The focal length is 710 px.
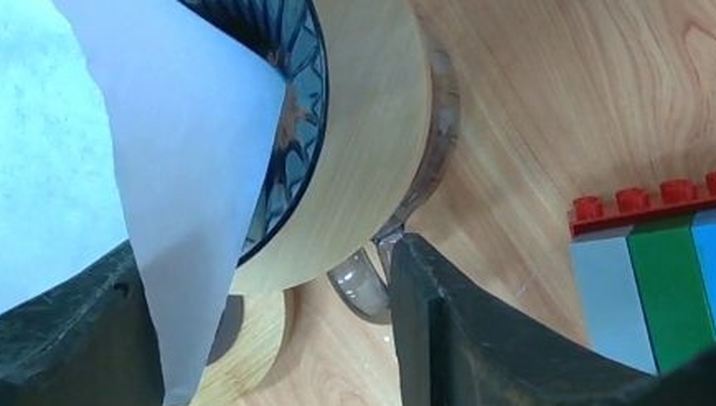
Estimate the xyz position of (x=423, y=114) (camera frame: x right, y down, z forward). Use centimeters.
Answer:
(1.8, -2.5, 19.6)

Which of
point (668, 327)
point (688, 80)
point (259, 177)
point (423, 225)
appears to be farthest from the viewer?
point (423, 225)

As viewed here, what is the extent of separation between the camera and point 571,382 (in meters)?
0.07

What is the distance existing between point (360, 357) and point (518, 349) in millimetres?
246

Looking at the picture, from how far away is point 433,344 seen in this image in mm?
92

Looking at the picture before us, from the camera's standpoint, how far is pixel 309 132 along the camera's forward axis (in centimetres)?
15.5

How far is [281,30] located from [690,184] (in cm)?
17.6

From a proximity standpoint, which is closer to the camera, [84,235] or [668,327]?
[84,235]

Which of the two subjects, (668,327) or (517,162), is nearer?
(668,327)

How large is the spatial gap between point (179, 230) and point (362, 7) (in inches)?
3.71

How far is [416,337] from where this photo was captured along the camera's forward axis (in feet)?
0.34

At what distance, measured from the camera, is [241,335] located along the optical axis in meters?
0.31

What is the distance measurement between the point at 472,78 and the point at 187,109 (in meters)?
0.18

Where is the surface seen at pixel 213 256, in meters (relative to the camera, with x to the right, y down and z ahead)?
(-0.029, 0.011, 0.143)

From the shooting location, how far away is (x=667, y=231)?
235 millimetres

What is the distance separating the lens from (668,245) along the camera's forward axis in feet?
0.77

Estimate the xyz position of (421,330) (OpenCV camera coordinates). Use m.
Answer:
(0.008, 0.017, 0.099)

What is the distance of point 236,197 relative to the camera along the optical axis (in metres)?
0.15

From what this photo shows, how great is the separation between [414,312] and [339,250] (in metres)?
0.10

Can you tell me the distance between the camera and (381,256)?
29.8 centimetres

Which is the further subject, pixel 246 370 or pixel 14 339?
pixel 246 370

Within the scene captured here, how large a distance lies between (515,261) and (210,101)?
0.19 m

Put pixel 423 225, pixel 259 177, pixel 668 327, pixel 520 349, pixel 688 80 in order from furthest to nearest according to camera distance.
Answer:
pixel 423 225
pixel 688 80
pixel 668 327
pixel 259 177
pixel 520 349
